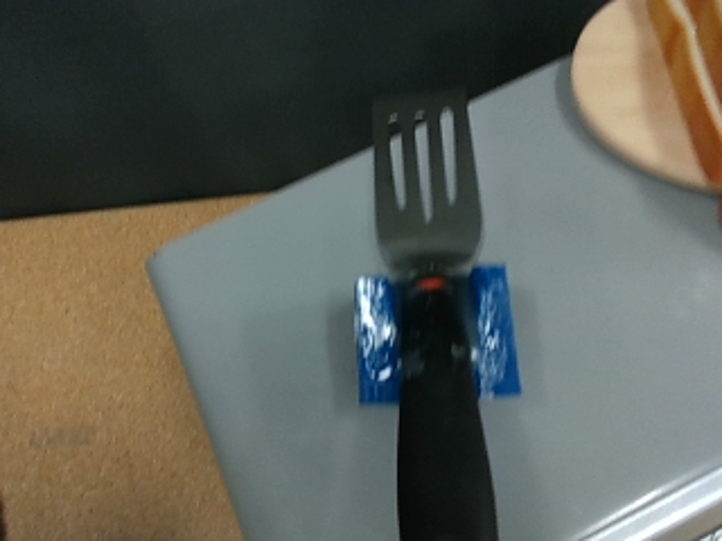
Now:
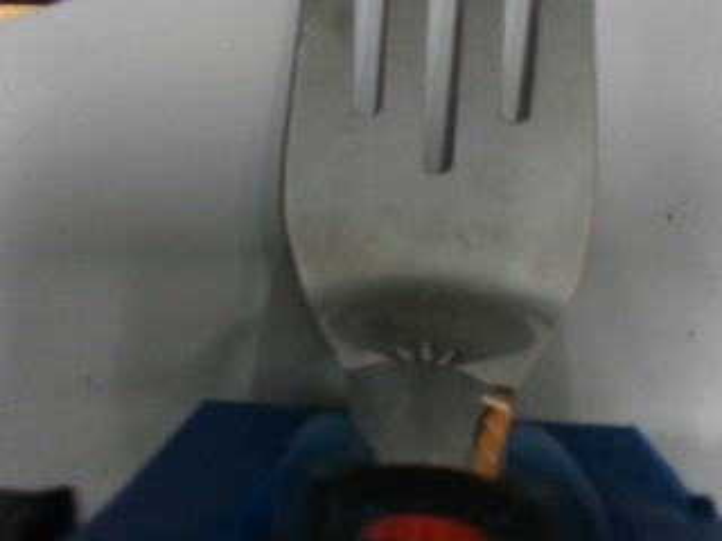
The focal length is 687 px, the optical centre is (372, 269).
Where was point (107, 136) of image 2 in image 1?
[315, 228]
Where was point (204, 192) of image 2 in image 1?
[351, 241]
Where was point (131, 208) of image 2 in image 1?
[327, 250]
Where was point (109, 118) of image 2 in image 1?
[314, 222]
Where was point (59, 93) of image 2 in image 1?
[296, 217]
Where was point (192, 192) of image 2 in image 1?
[347, 242]
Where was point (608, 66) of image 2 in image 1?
[486, 181]
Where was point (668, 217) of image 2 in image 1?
[512, 227]
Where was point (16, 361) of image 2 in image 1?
[296, 303]
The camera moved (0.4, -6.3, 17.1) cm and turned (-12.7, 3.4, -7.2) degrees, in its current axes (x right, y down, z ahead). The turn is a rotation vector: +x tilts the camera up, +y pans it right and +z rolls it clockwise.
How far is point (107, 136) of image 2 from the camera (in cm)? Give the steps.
In image 1: (315, 228)
Lens distortion: small
Corrected for the turn = (315, 228) rotated by (12.7, -3.4, 7.2) degrees = (286, 60)
Disparity in x = 286 - 107 = 179 px
Pixels from centre = 286 - 372 = -86 px
Depth = (focal length * move right - pixels from centre * move ahead) / disparity = (687 * 0.4 - (-86) * 17.1) / 179 = (274.8 - (-1470.6)) / 179 = 1745.4 / 179 = 9.8 cm
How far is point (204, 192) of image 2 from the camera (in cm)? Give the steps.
In image 1: (351, 241)
Lens distortion: small
Corrected for the turn = (351, 241) rotated by (12.7, -3.4, 7.2) degrees = (322, 79)
Disparity in x = 322 - 204 = 118 px
Pixels from centre = 322 - 372 = -50 px
Depth = (focal length * move right - pixels from centre * move ahead) / disparity = (687 * 0.4 - (-50) * 17.1) / 118 = (274.8 - (-855)) / 118 = 1129.8 / 118 = 9.6 cm
